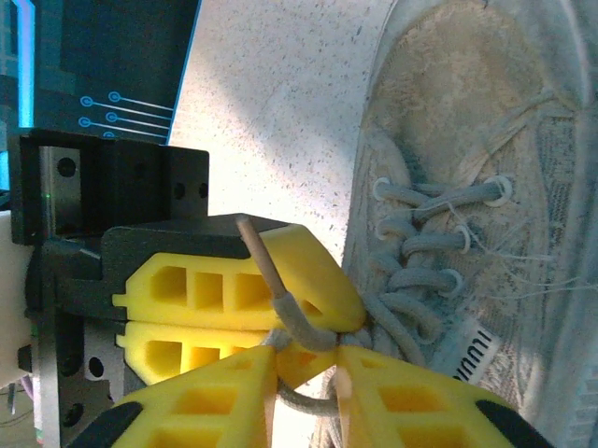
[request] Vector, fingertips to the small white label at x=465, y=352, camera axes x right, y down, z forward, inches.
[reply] (1.8, 0.1, 0.5)
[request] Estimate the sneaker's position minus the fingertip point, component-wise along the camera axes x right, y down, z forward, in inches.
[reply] (1.9, -0.9, 0.5)
